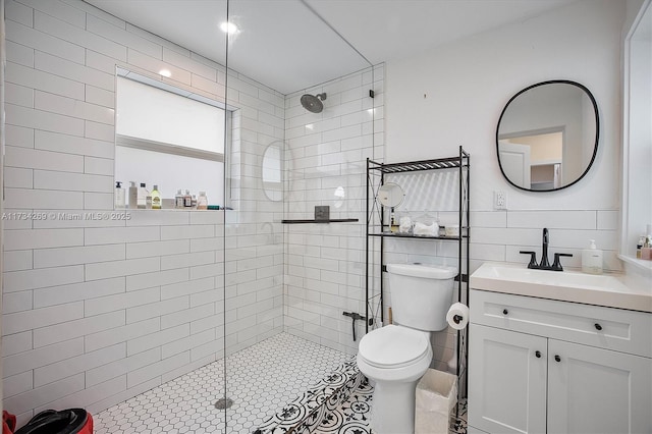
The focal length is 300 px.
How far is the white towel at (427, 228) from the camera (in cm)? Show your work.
Edge pixels: (413, 229), (439, 229)
True size ≈ 17.6 cm
Size in the image = 439 − 413 = 26 px
Depth = focal length × true size ÷ size in the image = 300 × 17.6 ÷ 26 = 203.1 cm
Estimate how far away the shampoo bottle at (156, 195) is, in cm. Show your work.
Edge pixels: (155, 185), (156, 209)
True size ≈ 17.0 cm
Size in the image = √((156 − 155)² + (209 − 185)²) = 24 px
Depth = focal length × true size ÷ size in the image = 300 × 17.0 ÷ 24 = 212.5 cm
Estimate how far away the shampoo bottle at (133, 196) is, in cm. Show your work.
Edge pixels: (133, 181), (132, 208)
True size ≈ 18.2 cm
Size in the image = √((133 − 132)² + (208 − 181)²) = 27 px
Depth = focal length × true size ÷ size in the image = 300 × 18.2 ÷ 27 = 202.2 cm
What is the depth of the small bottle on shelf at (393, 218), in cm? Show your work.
Edge pixels: (394, 206), (394, 232)
True size ≈ 19.4 cm
Size in the image = 232 − 206 = 26 px
Depth = focal length × true size ÷ size in the image = 300 × 19.4 ÷ 26 = 223.8 cm
